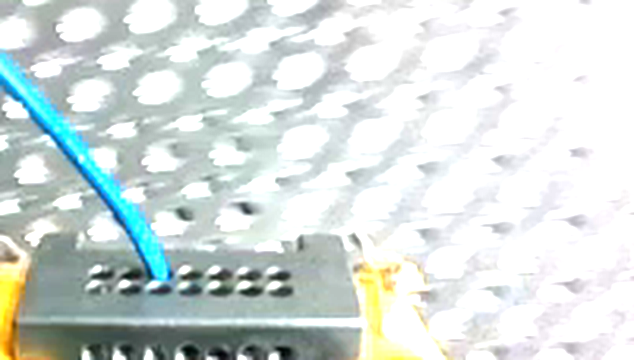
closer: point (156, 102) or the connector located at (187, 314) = connector located at (187, 314)
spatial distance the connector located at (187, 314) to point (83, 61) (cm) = 17
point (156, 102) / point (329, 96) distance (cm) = 5
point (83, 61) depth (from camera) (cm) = 27
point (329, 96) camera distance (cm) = 27
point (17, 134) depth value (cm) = 28
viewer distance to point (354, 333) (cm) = 12
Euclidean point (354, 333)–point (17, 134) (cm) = 19
